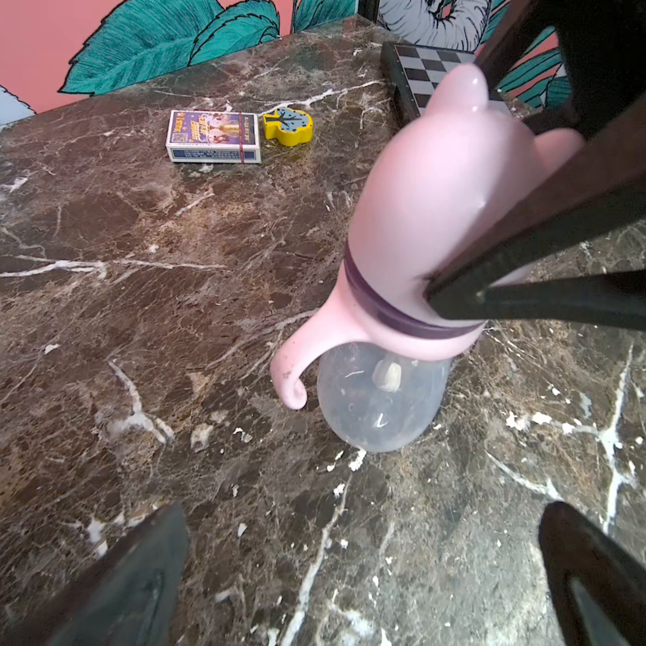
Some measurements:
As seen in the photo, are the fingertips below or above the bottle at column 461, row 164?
Below.
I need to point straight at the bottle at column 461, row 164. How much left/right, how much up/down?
Right: 1.2 inches and up: 3.0 inches.
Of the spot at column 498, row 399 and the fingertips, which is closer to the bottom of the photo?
The fingertips.
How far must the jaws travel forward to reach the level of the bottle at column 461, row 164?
About 1.9 inches.
